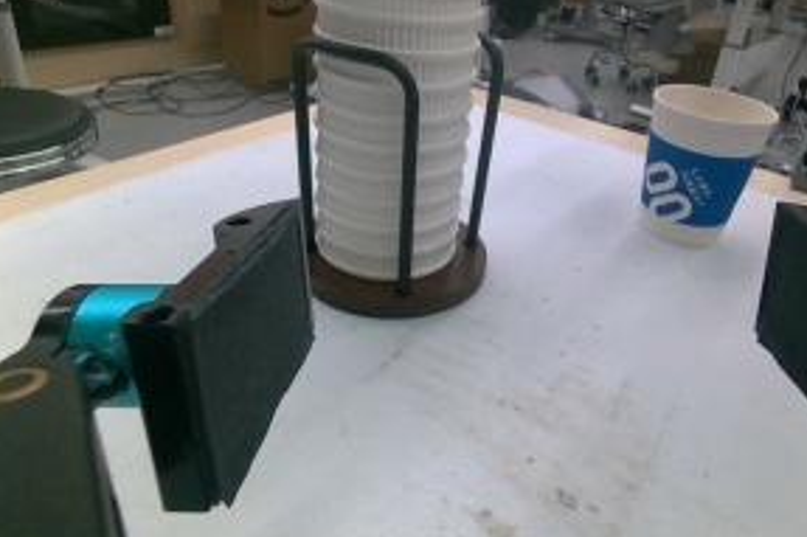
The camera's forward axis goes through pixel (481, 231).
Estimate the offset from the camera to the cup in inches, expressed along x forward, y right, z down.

(14.2, 5.3, -2.4)

